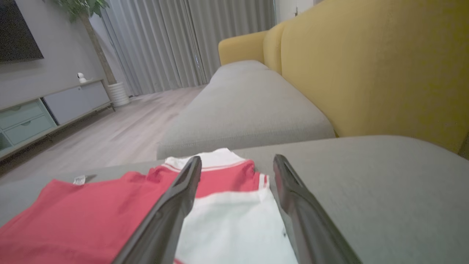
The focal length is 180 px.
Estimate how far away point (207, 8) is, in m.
2.921
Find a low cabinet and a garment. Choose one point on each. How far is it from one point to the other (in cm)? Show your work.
Low cabinet: pixel (55, 106), depth ≈ 183.5 cm
Garment: pixel (91, 212), depth ≈ 24.9 cm
Offset in the image plane ≈ 177.0 cm
Depth offset = 183.5 - 24.9 = 158.6 cm
Distance = √(offset in the image plane² + depth offset²) = √(177.0² + 158.6²) = 237.7 cm
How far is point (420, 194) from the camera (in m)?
0.205
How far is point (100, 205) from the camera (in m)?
0.258
